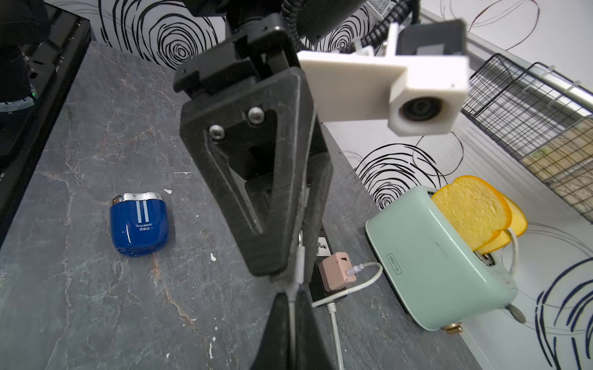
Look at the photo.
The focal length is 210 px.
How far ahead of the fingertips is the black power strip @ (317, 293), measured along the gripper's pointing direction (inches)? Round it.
roughly 6 inches

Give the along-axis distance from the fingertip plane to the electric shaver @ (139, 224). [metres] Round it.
roughly 0.13 metres

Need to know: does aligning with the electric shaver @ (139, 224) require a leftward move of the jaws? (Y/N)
Y

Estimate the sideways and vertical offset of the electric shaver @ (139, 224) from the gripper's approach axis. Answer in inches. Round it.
left 7 inches and down 2 inches

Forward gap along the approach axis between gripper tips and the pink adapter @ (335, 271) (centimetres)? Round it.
roughly 15 centimetres

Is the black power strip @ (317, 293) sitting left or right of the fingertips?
right

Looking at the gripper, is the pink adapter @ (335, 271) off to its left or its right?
right

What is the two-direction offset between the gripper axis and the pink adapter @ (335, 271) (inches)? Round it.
right 2 inches and down 6 inches

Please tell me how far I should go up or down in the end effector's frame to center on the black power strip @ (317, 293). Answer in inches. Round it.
down 8 inches

